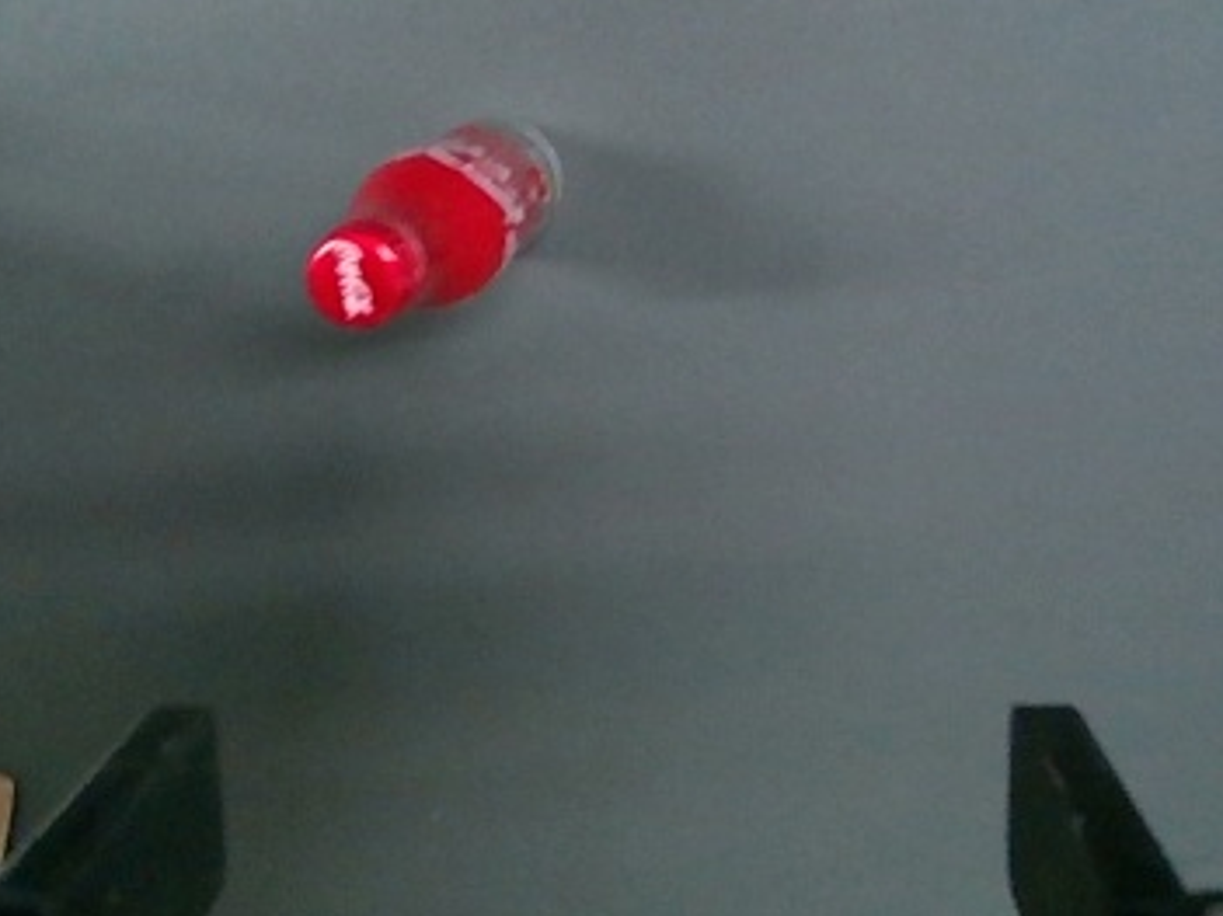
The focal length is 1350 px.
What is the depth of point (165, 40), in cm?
54.2
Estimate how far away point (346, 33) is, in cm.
53.7
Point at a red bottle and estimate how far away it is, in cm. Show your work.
Position in the image: (440, 217)
Endpoints: (401, 153), (465, 297)
Size in pixels = sqrt((465 - 401)^2 + (297 - 153)^2) = 158 px
Actual size: about 5.1 cm
Depth = focal length * actual size / size in pixels = 1350 * 5.1 / 158 = 43.6 cm
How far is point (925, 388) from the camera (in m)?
0.55
